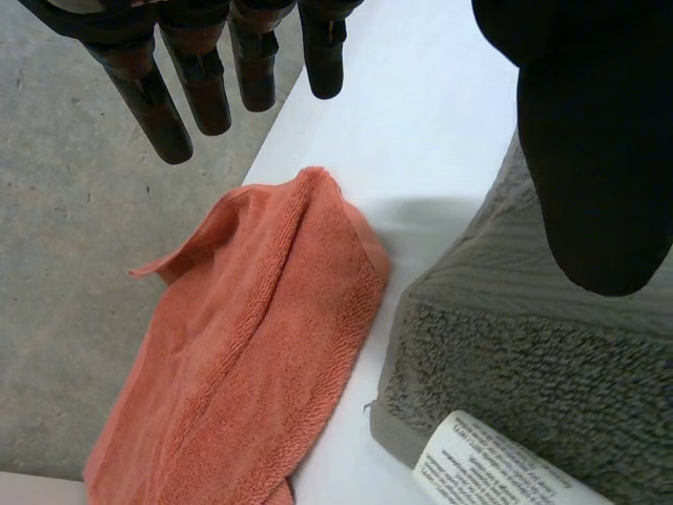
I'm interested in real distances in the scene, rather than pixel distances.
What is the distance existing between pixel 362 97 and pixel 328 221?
0.14m

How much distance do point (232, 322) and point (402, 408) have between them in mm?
164

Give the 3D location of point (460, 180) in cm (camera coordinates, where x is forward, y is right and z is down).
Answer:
(21.6, 6.4, -4.0)

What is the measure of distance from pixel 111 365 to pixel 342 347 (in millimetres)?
422

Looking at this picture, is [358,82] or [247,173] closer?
[358,82]

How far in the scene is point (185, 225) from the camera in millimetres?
540

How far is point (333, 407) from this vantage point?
20.9 cm

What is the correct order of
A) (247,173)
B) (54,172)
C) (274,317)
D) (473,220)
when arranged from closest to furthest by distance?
(473,220), (274,317), (54,172), (247,173)

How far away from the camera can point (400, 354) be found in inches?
7.09

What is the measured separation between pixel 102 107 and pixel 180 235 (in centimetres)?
17.2

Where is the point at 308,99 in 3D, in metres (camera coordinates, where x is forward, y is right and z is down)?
(0.496, -0.035, -0.189)

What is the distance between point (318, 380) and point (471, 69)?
0.21m

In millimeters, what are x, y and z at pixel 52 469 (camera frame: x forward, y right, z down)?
(491, -342, 256)

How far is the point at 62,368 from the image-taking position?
487mm

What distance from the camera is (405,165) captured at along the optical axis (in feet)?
0.86

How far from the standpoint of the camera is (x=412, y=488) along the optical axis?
156 millimetres

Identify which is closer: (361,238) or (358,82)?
(361,238)

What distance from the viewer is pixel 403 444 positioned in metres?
0.16

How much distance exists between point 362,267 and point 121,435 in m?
0.38

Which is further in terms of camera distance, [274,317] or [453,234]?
[274,317]

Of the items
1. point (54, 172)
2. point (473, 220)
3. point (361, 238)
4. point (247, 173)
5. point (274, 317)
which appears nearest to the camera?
point (473, 220)

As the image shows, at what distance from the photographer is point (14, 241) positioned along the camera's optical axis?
45.0 cm

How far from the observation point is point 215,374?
0.28 meters
